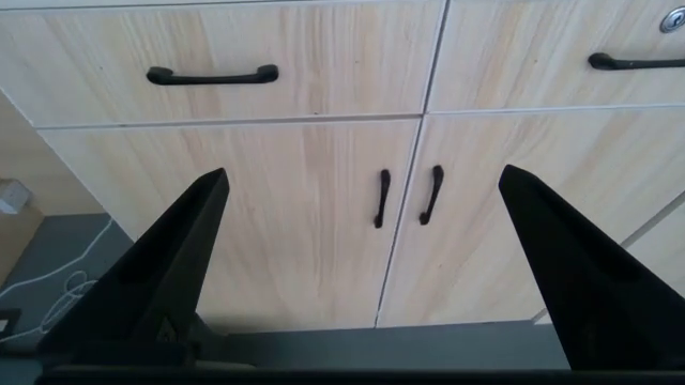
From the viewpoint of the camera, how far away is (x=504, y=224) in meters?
0.645

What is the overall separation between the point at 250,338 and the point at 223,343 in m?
0.084

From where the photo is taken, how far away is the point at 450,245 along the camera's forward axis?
0.692m

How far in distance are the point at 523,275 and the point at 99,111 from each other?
2.927 ft

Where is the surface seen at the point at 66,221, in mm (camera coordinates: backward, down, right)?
(-1308, 119, -1034)

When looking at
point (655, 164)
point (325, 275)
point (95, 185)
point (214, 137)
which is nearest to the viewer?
point (214, 137)

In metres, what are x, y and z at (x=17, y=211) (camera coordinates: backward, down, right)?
(-1.215, 0.073, -1.131)

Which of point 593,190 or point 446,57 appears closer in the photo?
point 446,57

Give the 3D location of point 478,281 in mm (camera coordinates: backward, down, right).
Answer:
(-853, 222, 329)

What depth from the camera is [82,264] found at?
47.51 inches

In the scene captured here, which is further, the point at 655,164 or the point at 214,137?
the point at 655,164

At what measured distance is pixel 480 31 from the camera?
345 mm

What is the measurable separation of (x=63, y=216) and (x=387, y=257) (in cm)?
130.0

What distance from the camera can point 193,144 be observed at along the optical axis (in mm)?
434

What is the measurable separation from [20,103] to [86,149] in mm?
76

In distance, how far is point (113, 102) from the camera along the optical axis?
0.376 m

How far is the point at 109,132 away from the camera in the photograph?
40.8 centimetres

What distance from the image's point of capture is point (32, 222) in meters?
1.271

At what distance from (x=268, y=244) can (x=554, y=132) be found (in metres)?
0.486

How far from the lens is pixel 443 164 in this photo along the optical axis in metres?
0.497

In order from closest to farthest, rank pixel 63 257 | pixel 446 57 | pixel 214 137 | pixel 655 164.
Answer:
pixel 446 57 < pixel 214 137 < pixel 655 164 < pixel 63 257

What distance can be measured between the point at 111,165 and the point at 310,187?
0.262 meters

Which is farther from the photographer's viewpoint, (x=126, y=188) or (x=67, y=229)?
(x=67, y=229)
